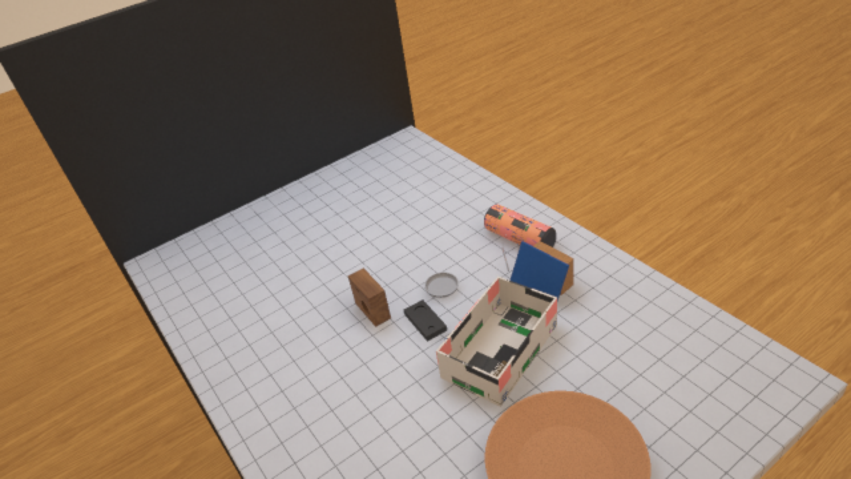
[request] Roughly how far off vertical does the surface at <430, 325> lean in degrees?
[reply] approximately 88°
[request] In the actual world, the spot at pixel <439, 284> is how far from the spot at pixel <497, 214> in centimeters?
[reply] approximately 17.5 centimeters
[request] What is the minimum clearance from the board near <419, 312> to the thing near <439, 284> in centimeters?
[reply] approximately 1.8 centimeters
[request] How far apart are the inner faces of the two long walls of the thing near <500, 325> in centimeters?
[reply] approximately 10.0 centimeters
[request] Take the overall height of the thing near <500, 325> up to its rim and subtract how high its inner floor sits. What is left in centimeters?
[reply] approximately 6.0 centimeters
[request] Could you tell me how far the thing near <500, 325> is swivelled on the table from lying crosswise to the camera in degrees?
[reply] approximately 55°
